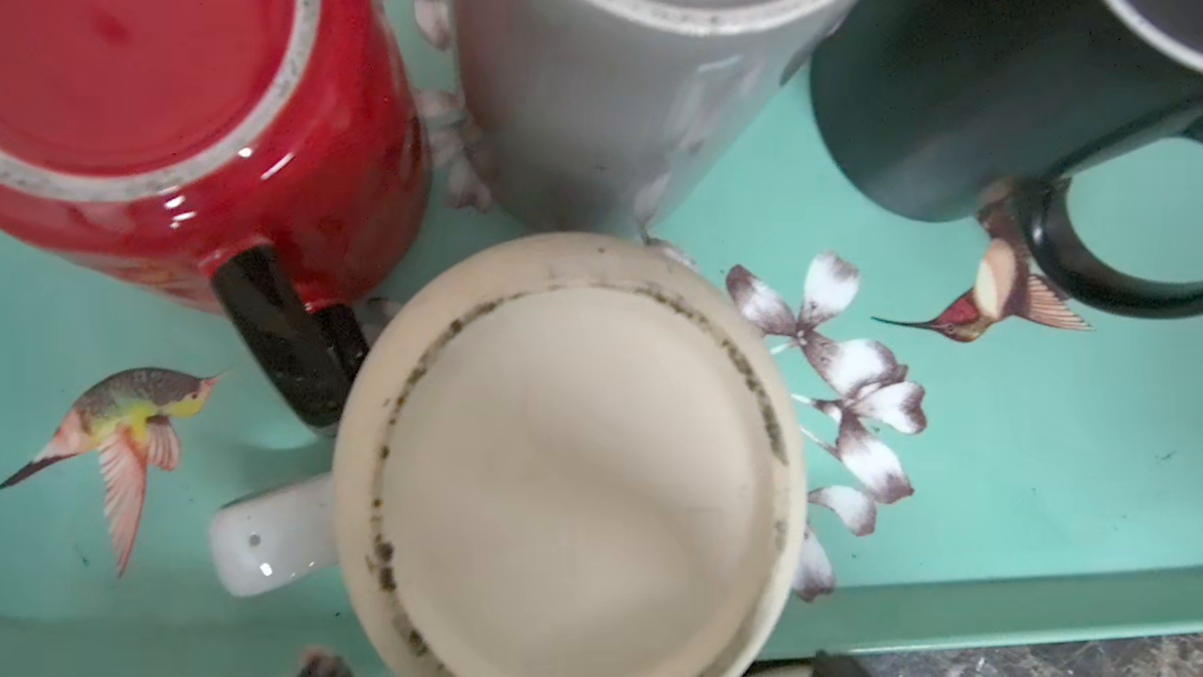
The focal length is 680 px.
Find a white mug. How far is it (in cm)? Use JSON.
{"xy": [553, 511], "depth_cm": 10.6}
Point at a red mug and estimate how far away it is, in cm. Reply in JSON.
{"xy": [138, 67], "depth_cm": 11.4}
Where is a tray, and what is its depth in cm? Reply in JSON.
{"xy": [1137, 466], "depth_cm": 22.3}
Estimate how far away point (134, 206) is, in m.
0.11
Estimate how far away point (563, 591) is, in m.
0.10
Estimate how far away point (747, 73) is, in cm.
11.0
